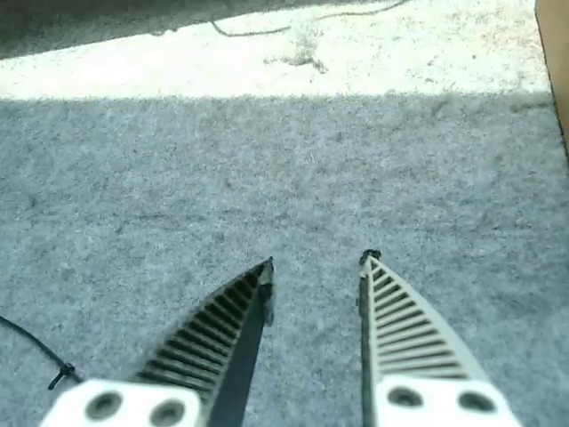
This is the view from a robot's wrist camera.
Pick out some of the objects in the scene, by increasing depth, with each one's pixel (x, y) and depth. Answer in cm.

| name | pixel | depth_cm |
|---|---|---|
| thin black cable | [66, 369] | 19.9 |
| cardboard box | [552, 16] | 22.0 |

